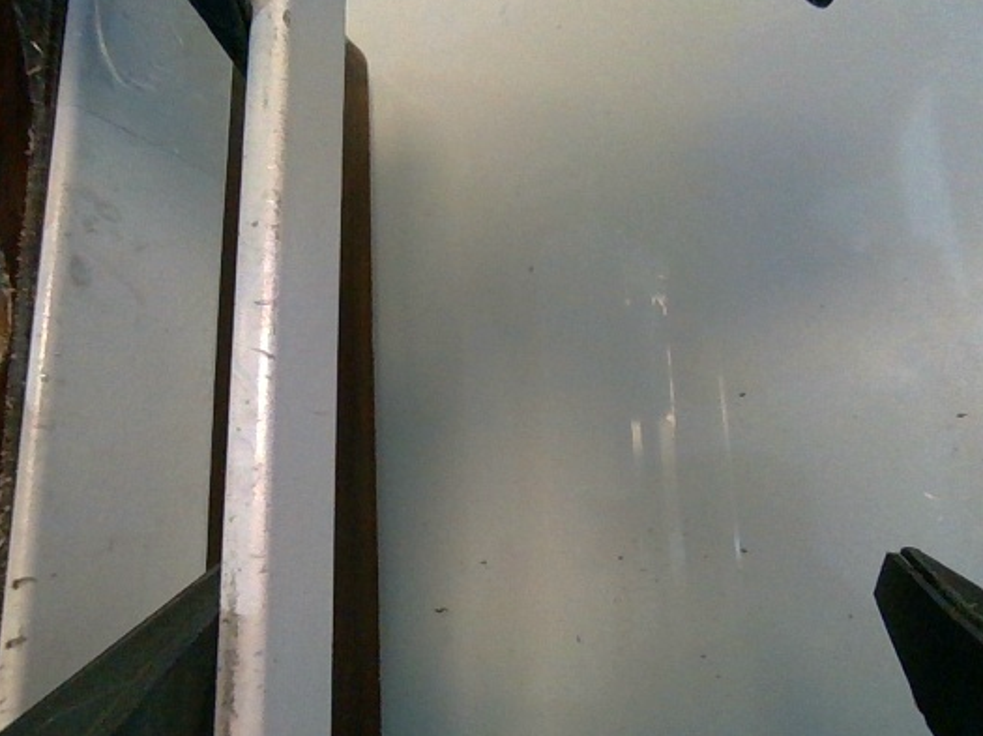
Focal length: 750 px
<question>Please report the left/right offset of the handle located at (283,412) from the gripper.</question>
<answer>3.4 centimetres left</answer>
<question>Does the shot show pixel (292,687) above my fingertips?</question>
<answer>no</answer>
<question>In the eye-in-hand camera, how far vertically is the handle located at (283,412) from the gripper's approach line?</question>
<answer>2.7 centimetres up</answer>
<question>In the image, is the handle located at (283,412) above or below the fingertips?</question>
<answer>above</answer>
